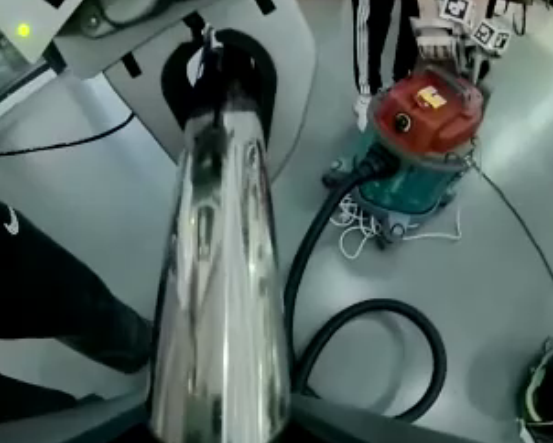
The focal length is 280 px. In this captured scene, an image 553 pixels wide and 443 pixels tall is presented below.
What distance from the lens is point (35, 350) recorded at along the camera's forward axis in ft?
2.34

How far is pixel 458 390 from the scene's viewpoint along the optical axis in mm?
708

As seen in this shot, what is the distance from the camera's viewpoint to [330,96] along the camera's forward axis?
4.468 feet

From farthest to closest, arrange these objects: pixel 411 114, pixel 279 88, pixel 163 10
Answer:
pixel 411 114, pixel 279 88, pixel 163 10

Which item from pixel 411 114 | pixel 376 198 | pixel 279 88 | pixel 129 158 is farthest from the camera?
pixel 129 158

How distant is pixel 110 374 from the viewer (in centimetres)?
70.4

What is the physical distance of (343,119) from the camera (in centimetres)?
126.7

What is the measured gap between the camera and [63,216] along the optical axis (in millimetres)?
1022

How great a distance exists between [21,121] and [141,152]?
130.7 centimetres

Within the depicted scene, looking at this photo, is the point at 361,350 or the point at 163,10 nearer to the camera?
the point at 163,10

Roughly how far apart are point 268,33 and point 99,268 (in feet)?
3.45

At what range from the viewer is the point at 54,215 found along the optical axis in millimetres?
1032

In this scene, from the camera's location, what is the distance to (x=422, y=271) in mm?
906

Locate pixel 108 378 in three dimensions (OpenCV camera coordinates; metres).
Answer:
(-0.531, 0.506, 0.698)

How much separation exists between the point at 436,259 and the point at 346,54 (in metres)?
1.31

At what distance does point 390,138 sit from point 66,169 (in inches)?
56.62

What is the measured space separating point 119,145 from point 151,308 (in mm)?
877

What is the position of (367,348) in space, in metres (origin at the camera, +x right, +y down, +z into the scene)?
(0.284, 0.372, 0.779)

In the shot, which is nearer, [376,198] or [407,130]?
[407,130]

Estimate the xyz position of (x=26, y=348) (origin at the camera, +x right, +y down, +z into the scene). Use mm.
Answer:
(-940, 471, 713)

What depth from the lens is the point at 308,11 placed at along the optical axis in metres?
1.94

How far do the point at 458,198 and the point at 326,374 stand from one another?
2.789 ft

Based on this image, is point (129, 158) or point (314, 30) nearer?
point (129, 158)
